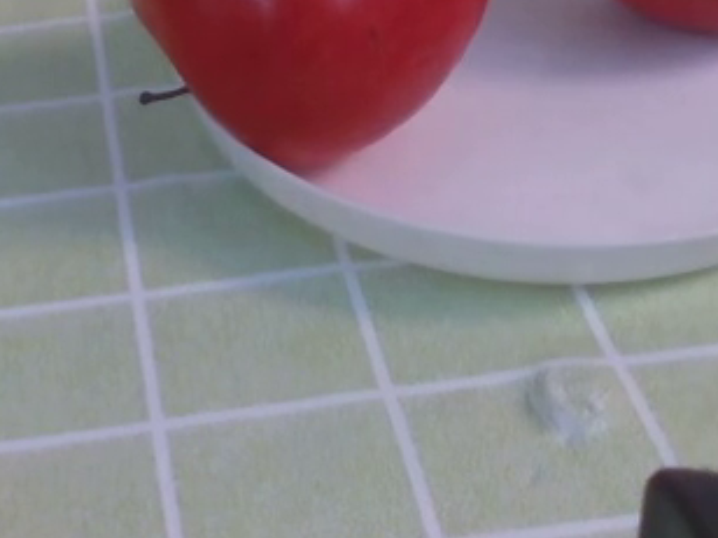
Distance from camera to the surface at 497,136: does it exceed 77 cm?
No.
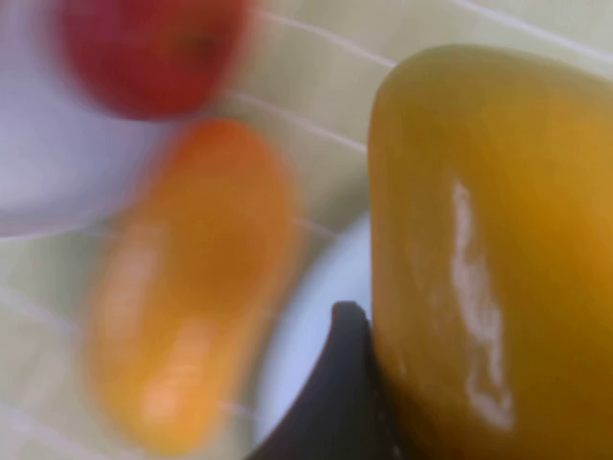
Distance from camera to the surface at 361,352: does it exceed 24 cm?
No.
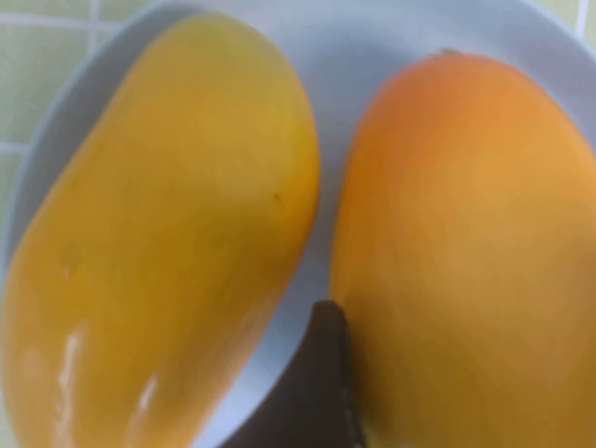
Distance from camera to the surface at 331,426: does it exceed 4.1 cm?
Yes.
